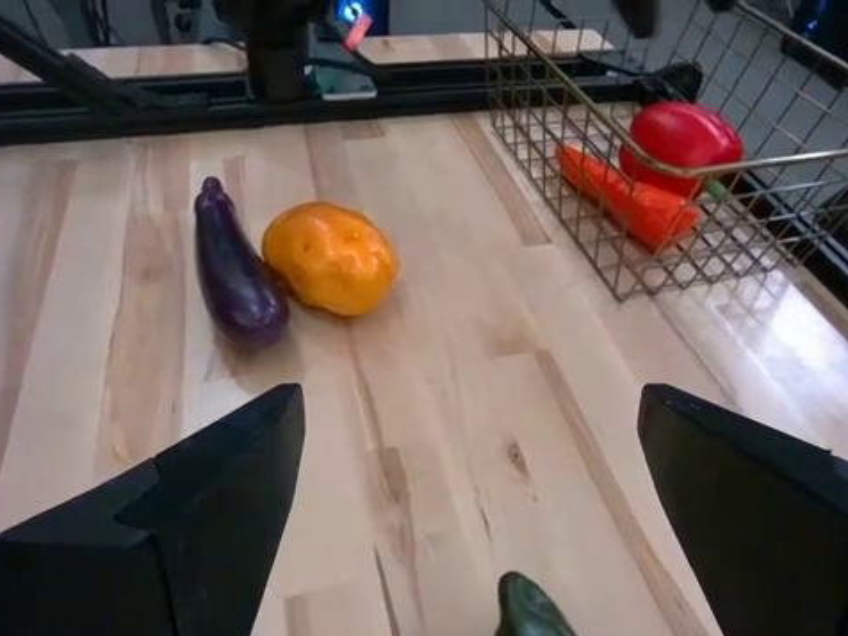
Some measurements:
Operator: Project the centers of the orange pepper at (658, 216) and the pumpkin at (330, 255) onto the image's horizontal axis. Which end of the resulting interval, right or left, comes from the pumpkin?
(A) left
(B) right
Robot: (A) left
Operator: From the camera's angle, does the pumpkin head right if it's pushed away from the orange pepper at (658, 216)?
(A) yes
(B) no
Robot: (B) no
